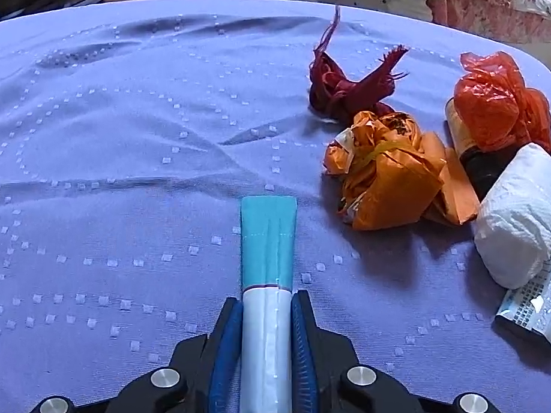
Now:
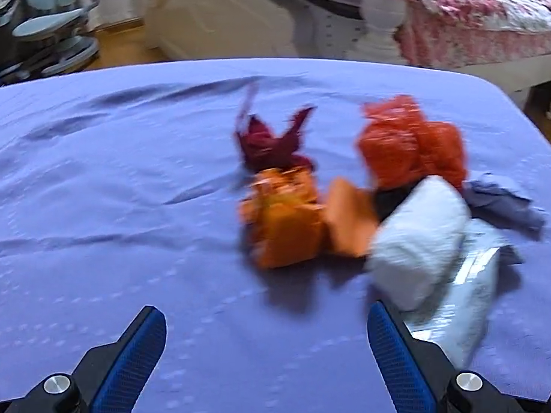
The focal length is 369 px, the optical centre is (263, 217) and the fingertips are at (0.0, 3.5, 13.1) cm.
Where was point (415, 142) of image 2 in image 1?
[516, 104]
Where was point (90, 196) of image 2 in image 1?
[124, 131]
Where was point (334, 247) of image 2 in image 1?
[443, 210]
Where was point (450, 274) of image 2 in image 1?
out of view
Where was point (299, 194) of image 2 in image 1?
[411, 143]
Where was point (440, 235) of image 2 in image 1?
out of view
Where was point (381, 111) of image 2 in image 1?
[482, 66]
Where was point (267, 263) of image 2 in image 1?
[364, 223]
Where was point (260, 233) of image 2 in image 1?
[355, 186]
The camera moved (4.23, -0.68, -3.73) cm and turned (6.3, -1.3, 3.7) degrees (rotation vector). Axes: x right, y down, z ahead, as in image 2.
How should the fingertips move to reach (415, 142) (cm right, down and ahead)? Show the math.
In image 1: (516, 104)
Lens distortion: too large to triangulate
Estimated depth ≈ 18.1 cm
Right of the camera ≈ 8.1 cm
Down from the camera ≈ -4.0 cm
From the fingertips = (right, down, depth) − fingertips = (8.1, -4.0, 18.1) − (0.0, 3.5, 13.1) = (8.1, -7.5, 5.0) cm
Between the fingers? no
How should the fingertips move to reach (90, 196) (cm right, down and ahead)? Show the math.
In image 1: (124, 131)
Lens distortion: too large to triangulate
Estimated depth ≈ 22.6 cm
Right of the camera ≈ -11.4 cm
Down from the camera ≈ -1.4 cm
From the fingertips = (right, down, depth) − fingertips = (-11.4, -1.4, 22.6) − (0.0, 3.5, 13.1) = (-11.4, -4.9, 9.5) cm
Between the fingers? no
